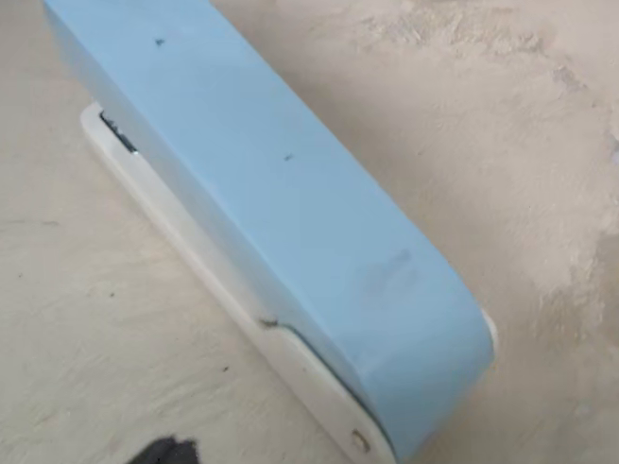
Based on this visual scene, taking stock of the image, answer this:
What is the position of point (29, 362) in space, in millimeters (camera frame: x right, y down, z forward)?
(-69, 30, 207)

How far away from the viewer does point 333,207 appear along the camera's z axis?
0.162m

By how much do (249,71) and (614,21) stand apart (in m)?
0.174

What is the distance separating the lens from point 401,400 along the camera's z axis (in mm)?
151

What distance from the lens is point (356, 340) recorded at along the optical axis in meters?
0.150

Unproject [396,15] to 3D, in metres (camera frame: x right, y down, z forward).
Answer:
(0.037, -0.086, 0.267)

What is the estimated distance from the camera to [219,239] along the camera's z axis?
177 mm

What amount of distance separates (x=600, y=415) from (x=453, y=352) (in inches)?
2.35

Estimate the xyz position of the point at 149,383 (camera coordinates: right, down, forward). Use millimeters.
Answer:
(-38, 36, 199)

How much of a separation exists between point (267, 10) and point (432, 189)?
108mm

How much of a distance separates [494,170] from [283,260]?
0.327 feet

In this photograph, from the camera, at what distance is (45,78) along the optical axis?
0.859 ft

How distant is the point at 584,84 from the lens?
0.781 ft

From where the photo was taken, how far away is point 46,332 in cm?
21.0

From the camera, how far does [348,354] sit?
0.149 m

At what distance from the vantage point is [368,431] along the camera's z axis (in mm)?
154

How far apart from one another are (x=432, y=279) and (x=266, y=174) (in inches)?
1.84

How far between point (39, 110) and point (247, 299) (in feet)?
0.385
